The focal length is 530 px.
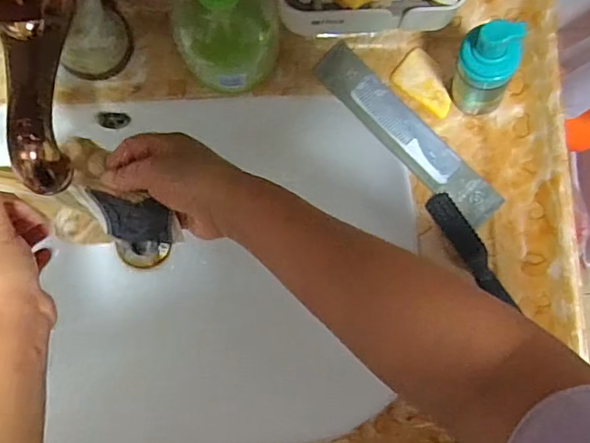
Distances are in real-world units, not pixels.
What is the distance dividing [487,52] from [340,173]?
20.3cm

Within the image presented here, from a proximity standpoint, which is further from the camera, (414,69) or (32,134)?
(414,69)

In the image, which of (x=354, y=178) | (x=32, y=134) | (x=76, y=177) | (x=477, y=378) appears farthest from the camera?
(x=354, y=178)

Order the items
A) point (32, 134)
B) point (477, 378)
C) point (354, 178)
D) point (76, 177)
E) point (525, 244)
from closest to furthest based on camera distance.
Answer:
point (477, 378) → point (32, 134) → point (76, 177) → point (525, 244) → point (354, 178)

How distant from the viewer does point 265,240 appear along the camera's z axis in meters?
0.38

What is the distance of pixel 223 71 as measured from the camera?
44.0 centimetres

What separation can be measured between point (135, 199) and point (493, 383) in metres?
0.29

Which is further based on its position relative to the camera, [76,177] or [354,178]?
[354,178]

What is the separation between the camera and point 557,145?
0.46 m

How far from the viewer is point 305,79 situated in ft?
1.64

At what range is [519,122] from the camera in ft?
1.57

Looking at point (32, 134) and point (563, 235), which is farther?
point (563, 235)

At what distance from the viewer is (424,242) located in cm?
49.7

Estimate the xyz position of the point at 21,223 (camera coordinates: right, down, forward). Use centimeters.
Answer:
(-21.0, 0.2, 42.0)

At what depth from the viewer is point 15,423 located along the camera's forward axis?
13.40 inches

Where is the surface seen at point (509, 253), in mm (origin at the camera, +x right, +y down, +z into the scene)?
(205, 30, 488)

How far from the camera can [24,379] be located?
352mm

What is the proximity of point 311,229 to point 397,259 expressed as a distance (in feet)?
0.22

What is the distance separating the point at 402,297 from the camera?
31.6 centimetres

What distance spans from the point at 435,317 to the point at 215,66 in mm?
271

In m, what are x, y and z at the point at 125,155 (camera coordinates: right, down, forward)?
(-0.135, -0.053, 0.430)

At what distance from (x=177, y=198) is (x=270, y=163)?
0.19m

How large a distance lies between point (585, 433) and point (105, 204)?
1.134ft
